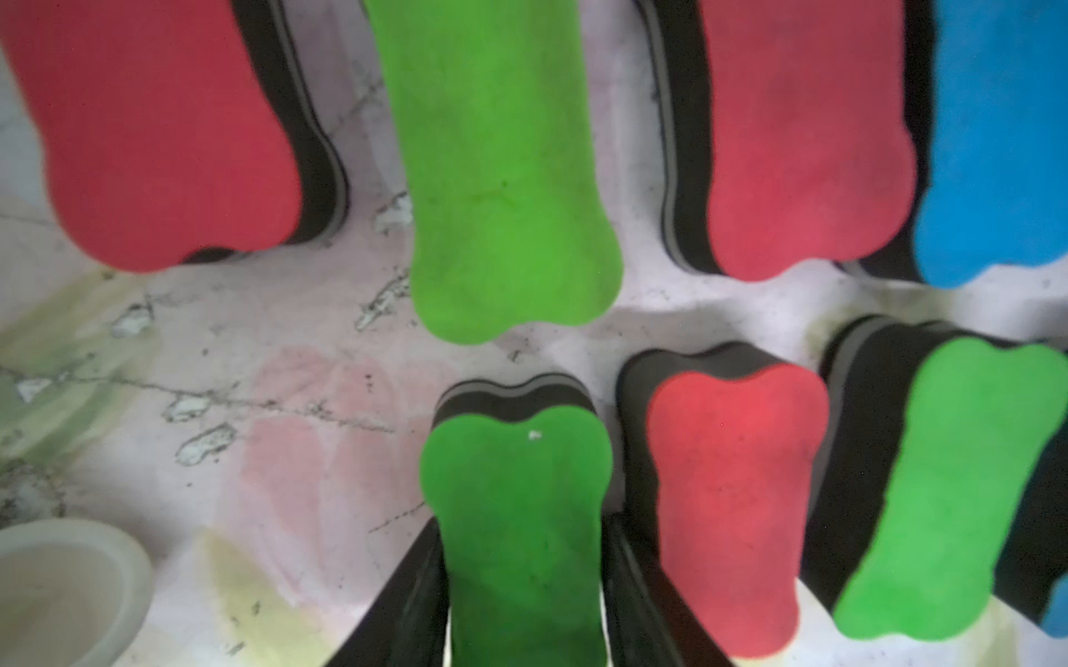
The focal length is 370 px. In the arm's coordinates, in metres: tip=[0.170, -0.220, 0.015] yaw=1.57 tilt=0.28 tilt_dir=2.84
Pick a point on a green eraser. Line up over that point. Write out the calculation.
Green eraser: at (515, 479)
Spot straight below the gripper: (527, 536)
Error right in the image ≈ -0.004 m
Error up in the image ≈ 0.026 m
Image right, in the arm's axes = (cos(yaw), sin(yaw)) = (cos(1.57), sin(1.57)) = (0.001, 1.000)
Image up, in the arm's axes = (-sin(yaw), cos(yaw)) = (-1.000, 0.001)
Move = error right × image right + error up × image up = -0.004 × (0.001, 1.000) + 0.026 × (-1.000, 0.001) = (-0.026, -0.004) m
New position = tip + move = (0.170, -0.220) + (-0.026, -0.004) = (0.144, -0.224) m
Distance to move = √((-0.026)² + (-0.004)²) = 0.026 m
Lined up already (within 0.02 m)? 0.026 ≥ 0.02, so no
